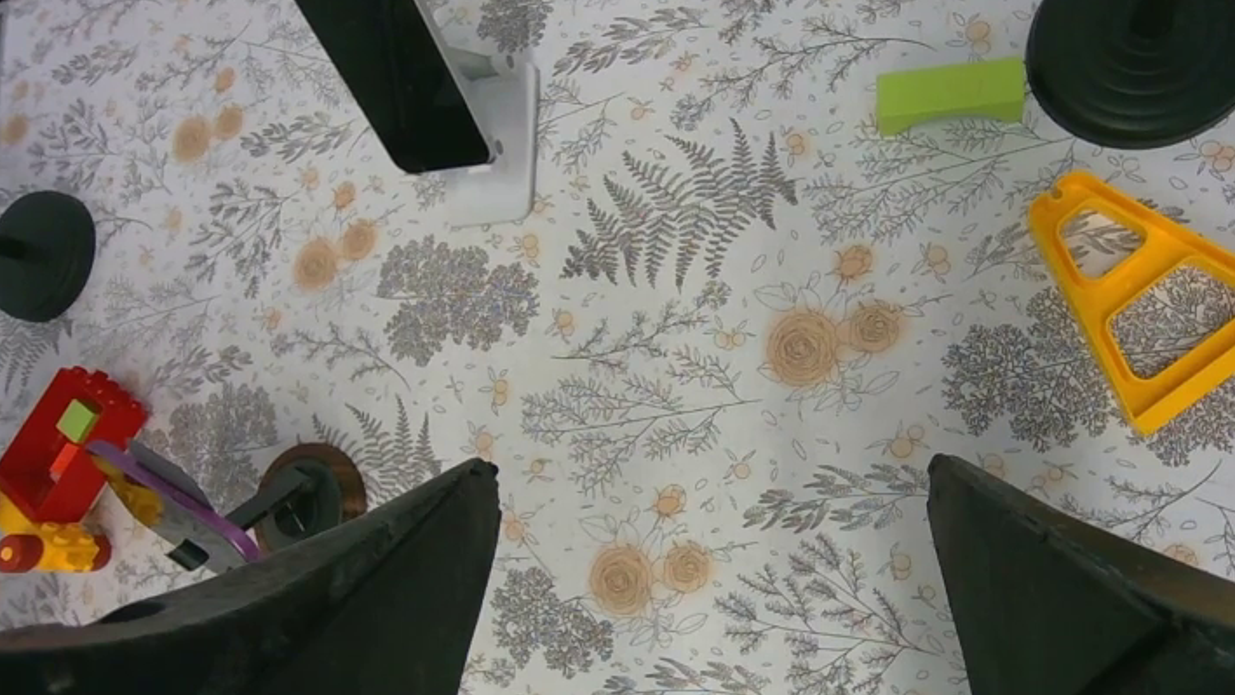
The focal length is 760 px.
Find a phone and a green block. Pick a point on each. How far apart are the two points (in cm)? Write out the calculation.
Phone: pixel (378, 35), depth ≈ 39.8 cm
Green block: pixel (967, 87), depth ≈ 39.4 cm
Gap across the image ≈ 31.3 cm
Depth gap = 39.8 − 39.4 = 0.4 cm
Straight-line distance = √(gap across the image² + depth gap²) = √(31.3² + 0.4²) = 31.3 cm
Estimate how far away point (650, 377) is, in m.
0.45
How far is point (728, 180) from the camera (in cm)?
45.5
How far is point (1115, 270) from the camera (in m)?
0.37
